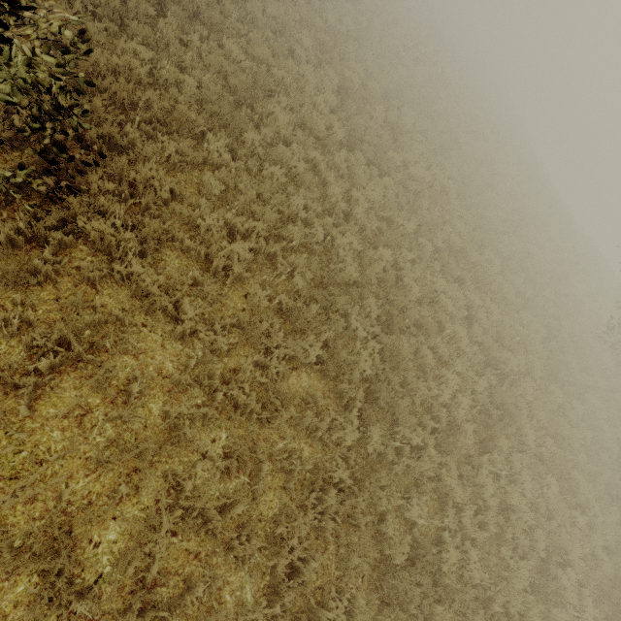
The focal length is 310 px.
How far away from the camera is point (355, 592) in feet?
12.8

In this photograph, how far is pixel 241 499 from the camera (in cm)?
371

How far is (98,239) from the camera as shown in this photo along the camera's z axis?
4012 millimetres

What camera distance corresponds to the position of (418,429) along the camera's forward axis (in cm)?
587

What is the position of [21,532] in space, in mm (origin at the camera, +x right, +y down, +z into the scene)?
(-2411, 1852, 2594)

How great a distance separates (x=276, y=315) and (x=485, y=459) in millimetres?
5336

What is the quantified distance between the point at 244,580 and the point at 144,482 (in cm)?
171

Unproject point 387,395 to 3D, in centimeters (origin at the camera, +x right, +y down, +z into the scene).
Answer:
(138, 152, 557)

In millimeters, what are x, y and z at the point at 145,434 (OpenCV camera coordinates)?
(-1961, 1466, 3680)

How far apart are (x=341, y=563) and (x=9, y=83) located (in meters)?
6.38

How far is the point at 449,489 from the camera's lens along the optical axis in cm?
580

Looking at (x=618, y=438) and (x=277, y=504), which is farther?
(x=618, y=438)

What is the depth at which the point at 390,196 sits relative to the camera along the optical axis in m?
8.68

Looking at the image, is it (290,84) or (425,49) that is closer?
(290,84)

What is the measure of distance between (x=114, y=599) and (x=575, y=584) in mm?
8663

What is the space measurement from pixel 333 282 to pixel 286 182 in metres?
2.89

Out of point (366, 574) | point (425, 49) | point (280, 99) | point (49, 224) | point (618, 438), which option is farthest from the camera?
point (425, 49)

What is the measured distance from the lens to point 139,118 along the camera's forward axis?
5.16 m

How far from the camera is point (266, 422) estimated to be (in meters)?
4.30

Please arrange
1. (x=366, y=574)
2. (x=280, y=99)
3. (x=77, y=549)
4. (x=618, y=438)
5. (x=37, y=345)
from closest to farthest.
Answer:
1. (x=77, y=549)
2. (x=37, y=345)
3. (x=366, y=574)
4. (x=280, y=99)
5. (x=618, y=438)

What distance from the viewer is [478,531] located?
561 cm

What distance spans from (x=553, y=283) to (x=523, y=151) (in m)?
20.7

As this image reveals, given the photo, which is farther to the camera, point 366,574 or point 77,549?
point 366,574
